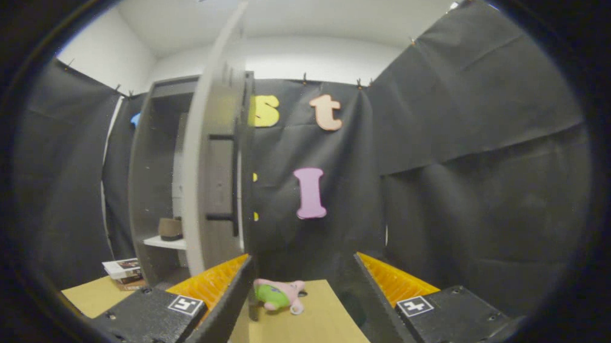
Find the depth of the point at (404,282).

Maybe 0.09 metres.

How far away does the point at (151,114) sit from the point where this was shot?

0.54 metres, roughly.

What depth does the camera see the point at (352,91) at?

Estimated at 1.26 metres.

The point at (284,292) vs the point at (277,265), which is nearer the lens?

The point at (284,292), I think.

